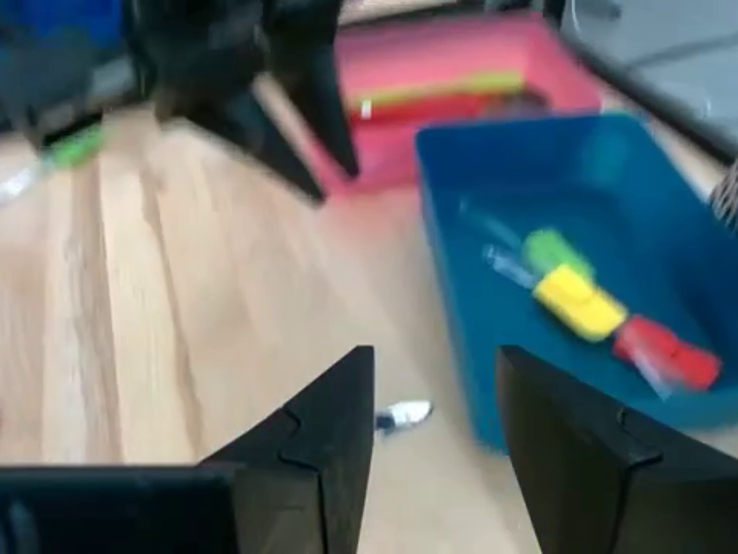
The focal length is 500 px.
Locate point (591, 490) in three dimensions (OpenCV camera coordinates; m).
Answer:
(0.030, 0.029, 0.066)

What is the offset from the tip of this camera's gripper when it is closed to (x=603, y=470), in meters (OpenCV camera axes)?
(0.016, 0.006, -0.046)

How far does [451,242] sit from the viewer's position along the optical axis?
402mm

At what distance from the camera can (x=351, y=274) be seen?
0.385m

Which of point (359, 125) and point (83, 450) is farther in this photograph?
point (359, 125)

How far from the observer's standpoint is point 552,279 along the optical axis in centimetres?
34.8

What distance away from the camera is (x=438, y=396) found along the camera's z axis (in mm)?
315

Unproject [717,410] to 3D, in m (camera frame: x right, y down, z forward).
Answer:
(0.181, 0.069, 0.251)

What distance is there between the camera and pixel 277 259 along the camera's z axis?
399mm

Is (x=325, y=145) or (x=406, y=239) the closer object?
(x=325, y=145)

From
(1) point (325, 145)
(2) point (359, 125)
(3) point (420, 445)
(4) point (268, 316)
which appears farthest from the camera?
(2) point (359, 125)

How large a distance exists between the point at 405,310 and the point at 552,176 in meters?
0.198

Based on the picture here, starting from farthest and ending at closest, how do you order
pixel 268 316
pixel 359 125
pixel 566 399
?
1. pixel 359 125
2. pixel 268 316
3. pixel 566 399

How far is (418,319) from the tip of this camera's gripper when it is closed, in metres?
0.247

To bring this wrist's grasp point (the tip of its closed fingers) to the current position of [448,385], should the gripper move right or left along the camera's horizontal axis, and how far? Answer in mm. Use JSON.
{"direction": "right", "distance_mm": 37}

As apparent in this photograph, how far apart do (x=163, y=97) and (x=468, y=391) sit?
8.93 inches

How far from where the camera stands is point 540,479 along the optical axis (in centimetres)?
8.2

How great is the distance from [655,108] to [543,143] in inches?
7.02

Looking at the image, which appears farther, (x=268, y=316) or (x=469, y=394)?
(x=268, y=316)

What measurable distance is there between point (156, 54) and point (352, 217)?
257mm

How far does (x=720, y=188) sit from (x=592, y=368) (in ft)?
0.560

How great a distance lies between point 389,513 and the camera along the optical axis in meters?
0.271

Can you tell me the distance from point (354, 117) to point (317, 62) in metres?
0.304

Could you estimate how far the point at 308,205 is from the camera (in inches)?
17.33

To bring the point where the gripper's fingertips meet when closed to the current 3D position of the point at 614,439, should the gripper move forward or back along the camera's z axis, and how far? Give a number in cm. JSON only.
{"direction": "back", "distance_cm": 4.5}

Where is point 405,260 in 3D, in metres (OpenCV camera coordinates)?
(0.029, -0.013, 0.392)

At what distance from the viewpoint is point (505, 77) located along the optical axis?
0.532 metres
